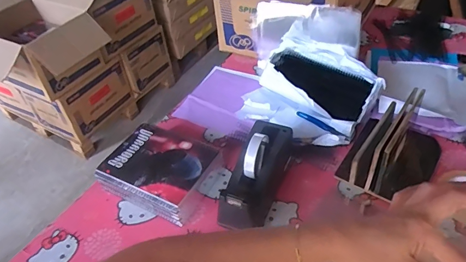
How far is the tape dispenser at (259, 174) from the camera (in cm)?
69.4
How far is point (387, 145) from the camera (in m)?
0.660
